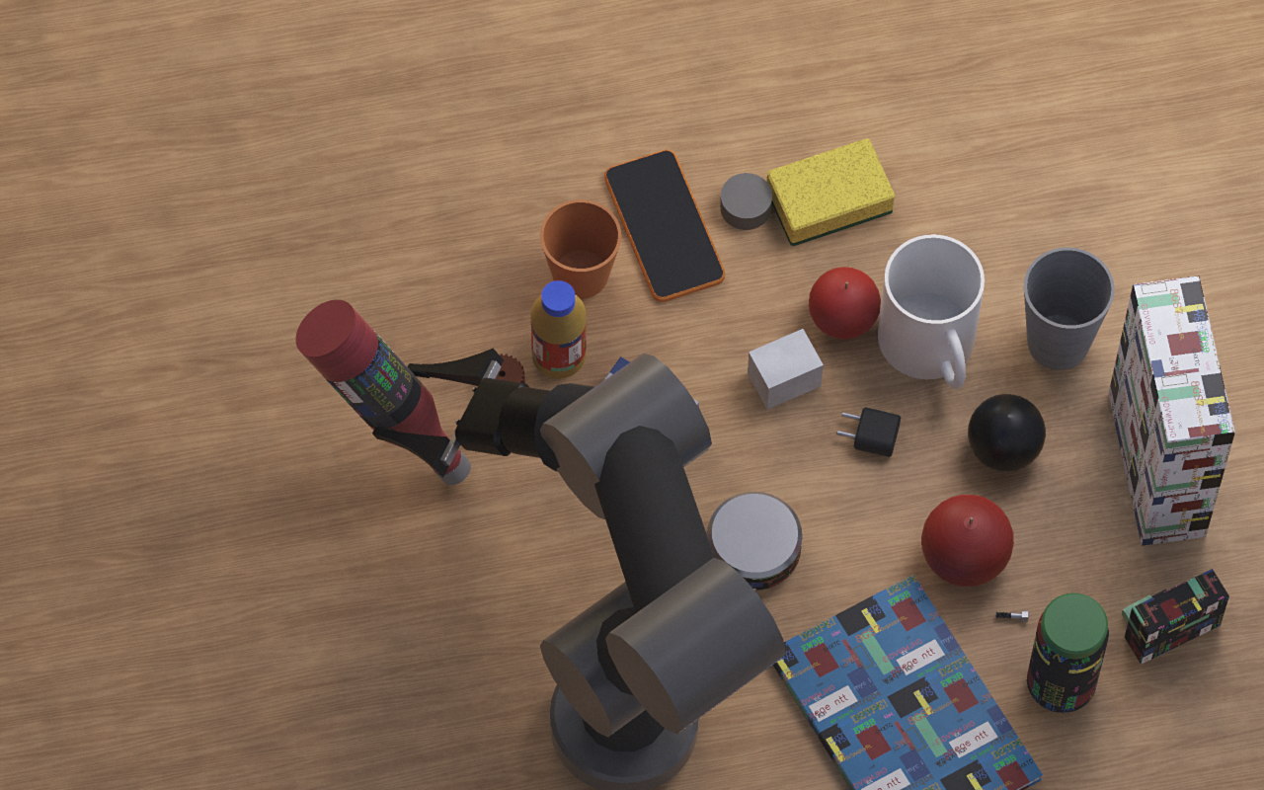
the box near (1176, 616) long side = 0.1 m
